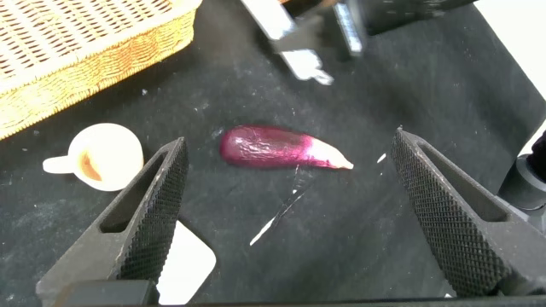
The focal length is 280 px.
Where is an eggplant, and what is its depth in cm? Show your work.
Position in the image: (281, 147)
Edges: (286, 166), (287, 130)
Span in pixels = sqrt((287 - 286)**2 + (166 - 130)**2) = 36 px
Actual span ~ 4.0 cm
Depth = focal length * actual span / span in pixels = 280 * 4.0 / 36 = 31.1 cm
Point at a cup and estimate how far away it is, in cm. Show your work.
Position in the image: (101, 155)
Edges: (86, 184), (107, 123)
Span in pixels = sqrt((107 - 86)**2 + (184 - 123)**2) = 65 px
Actual span ~ 5.4 cm
Depth = focal length * actual span / span in pixels = 280 * 5.4 / 65 = 23.3 cm
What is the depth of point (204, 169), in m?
0.295
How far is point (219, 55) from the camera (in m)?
0.339
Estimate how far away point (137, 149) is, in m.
0.247
